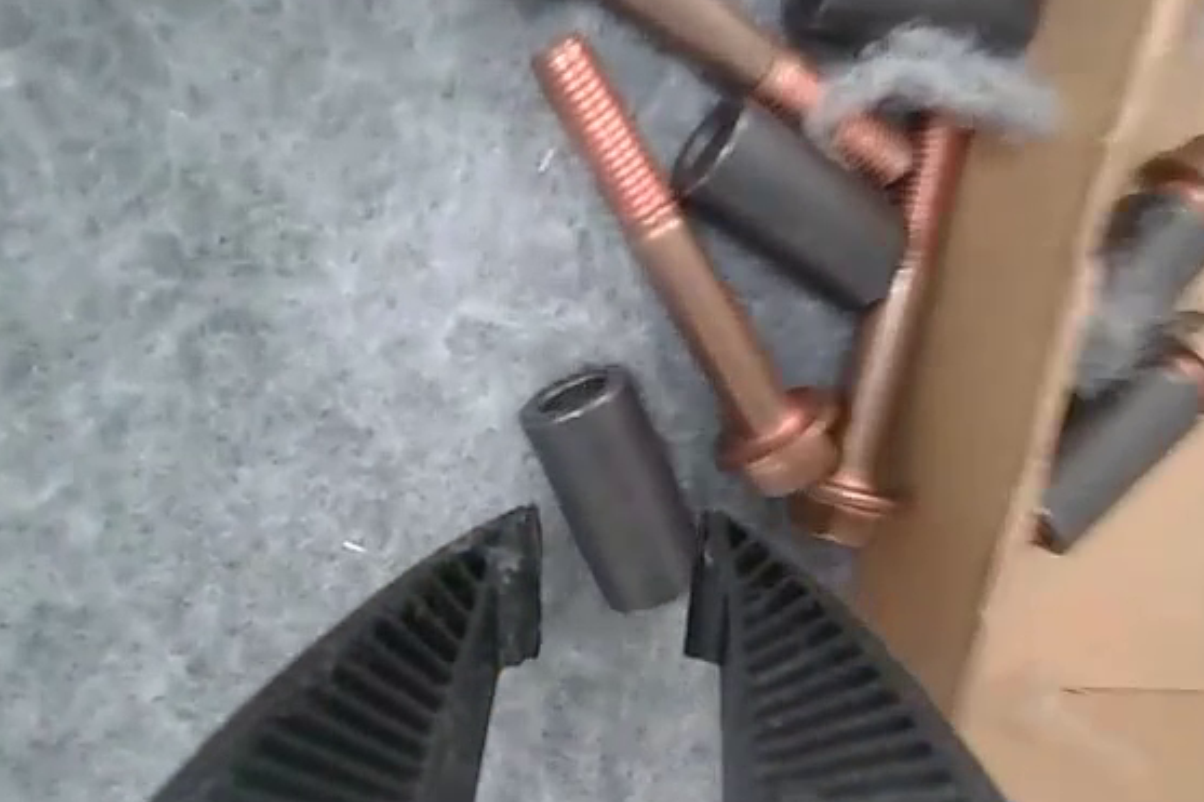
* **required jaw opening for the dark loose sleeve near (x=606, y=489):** 0.7 inches
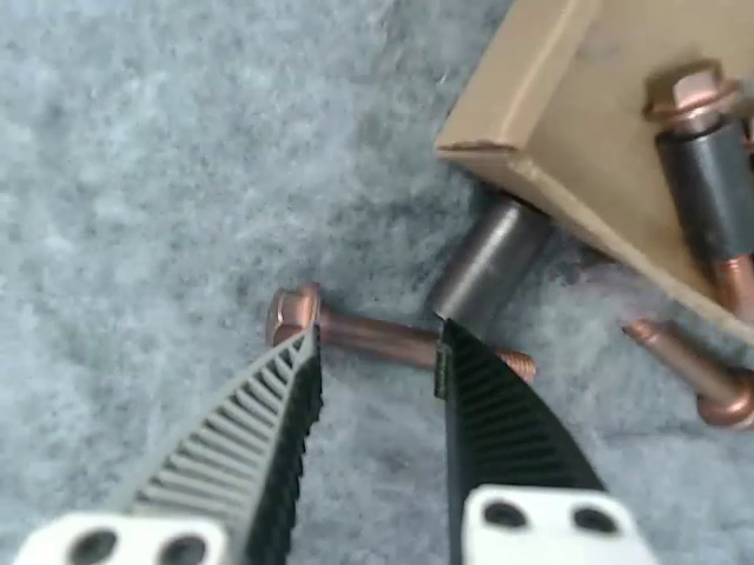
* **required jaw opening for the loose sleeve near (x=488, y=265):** 0.7 inches
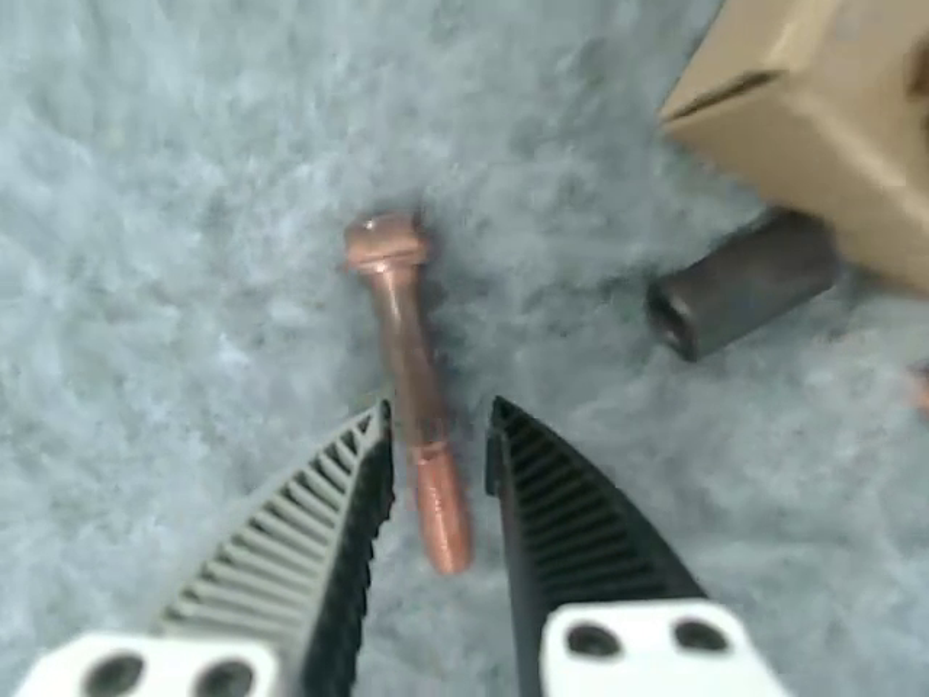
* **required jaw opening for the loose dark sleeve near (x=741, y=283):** 0.7 inches
